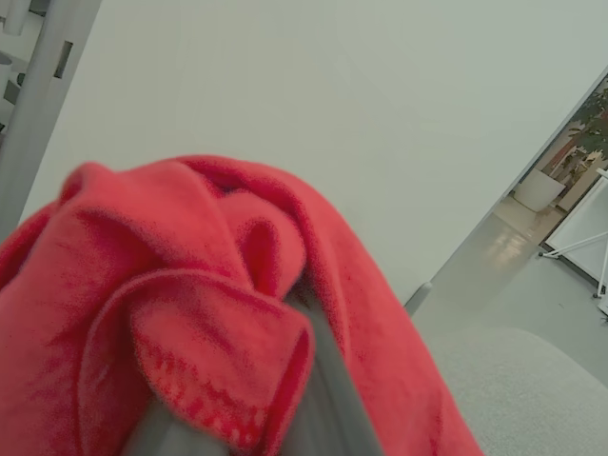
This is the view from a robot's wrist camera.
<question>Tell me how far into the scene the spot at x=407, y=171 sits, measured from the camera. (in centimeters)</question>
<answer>83.8 cm</answer>
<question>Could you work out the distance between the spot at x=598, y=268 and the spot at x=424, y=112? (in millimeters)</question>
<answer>3006 mm</answer>
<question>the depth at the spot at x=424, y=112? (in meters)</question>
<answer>0.756 m</answer>
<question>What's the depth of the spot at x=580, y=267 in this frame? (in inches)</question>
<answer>130.2 in</answer>
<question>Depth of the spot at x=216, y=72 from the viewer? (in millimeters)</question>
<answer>494 mm</answer>
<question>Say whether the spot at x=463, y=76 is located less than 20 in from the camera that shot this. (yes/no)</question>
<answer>no</answer>
